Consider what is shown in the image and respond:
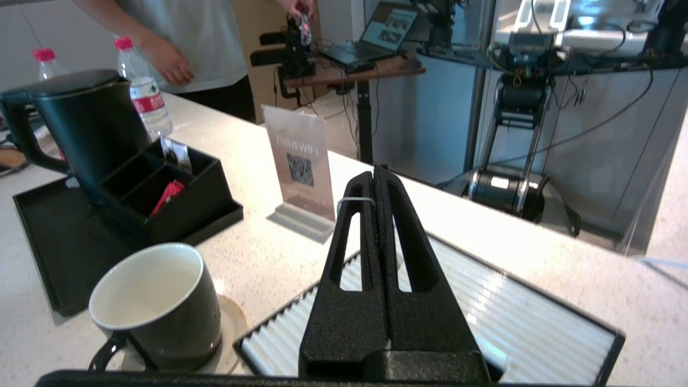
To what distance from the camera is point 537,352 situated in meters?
0.158

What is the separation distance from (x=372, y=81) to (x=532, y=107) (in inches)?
34.46

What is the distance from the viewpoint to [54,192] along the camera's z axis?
0.631m

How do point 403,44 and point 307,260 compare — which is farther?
point 403,44

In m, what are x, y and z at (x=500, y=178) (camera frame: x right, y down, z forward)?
(0.496, -0.057, 1.122)

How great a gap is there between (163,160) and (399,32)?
1.118 meters

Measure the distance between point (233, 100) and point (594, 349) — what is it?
1.173 metres

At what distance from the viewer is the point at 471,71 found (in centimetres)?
141.6

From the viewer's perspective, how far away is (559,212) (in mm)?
1277

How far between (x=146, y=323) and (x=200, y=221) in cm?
23.4

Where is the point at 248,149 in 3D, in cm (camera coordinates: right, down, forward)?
(-19.5, -9.2, 69.3)

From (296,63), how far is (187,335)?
113.5cm

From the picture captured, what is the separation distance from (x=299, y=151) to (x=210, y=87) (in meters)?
0.780

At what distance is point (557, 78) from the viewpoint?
1144 mm

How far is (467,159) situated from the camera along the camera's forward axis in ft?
5.369

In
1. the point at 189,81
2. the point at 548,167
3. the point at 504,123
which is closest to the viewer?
the point at 189,81

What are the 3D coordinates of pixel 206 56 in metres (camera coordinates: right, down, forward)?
(-0.419, -0.415, 1.032)

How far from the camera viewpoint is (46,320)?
38.4cm

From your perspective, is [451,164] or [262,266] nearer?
[262,266]

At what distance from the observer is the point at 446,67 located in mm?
1479

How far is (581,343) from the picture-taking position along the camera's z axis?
0.519 ft

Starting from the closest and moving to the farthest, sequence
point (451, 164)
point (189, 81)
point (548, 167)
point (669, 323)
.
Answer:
point (669, 323) → point (189, 81) → point (548, 167) → point (451, 164)

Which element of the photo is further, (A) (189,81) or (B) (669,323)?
(A) (189,81)
